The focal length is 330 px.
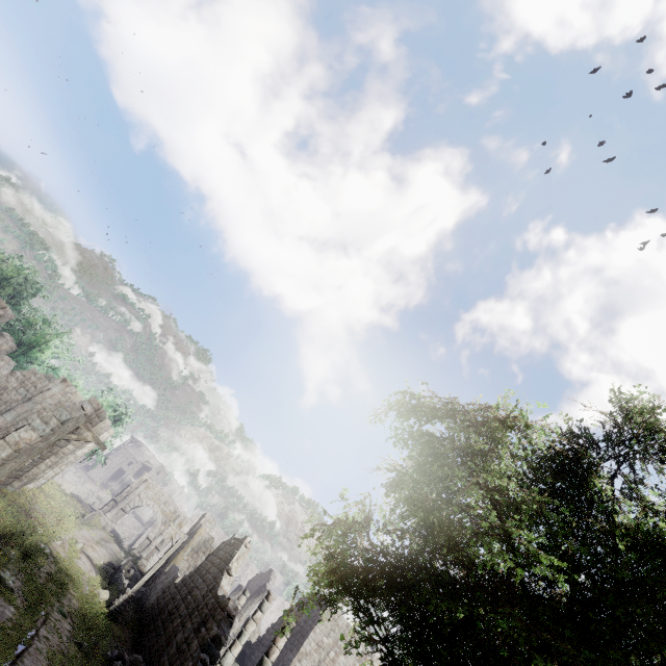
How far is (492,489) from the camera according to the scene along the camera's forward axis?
7223 mm

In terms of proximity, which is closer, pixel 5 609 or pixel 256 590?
pixel 5 609

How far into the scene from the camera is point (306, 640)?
23.5m

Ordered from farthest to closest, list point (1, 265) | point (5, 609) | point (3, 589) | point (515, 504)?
point (1, 265)
point (3, 589)
point (5, 609)
point (515, 504)

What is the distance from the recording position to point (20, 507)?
61.9 feet

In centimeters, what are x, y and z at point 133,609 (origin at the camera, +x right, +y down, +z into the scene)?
(-1297, 1798, 2167)

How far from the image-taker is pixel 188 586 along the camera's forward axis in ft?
65.0

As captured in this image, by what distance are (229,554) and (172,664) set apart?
576 cm

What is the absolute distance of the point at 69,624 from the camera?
1300 cm

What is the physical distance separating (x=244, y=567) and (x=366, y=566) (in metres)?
74.6

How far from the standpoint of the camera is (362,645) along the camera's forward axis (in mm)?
25453

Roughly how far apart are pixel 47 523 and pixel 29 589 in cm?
1043

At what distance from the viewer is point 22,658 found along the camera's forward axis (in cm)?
941

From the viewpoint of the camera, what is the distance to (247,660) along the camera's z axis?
26.8 meters

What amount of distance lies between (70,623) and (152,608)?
33.4ft

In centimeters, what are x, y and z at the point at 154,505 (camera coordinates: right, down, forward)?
(-2035, 1964, 3797)

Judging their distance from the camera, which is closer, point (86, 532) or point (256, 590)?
point (86, 532)

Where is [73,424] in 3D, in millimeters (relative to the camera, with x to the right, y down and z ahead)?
(-9198, 3226, 11797)

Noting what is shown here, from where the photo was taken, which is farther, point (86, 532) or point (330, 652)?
point (86, 532)

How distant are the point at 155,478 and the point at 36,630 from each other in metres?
73.4

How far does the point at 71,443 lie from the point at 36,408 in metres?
6.79

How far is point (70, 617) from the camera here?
13523 millimetres

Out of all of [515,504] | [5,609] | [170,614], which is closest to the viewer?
[515,504]
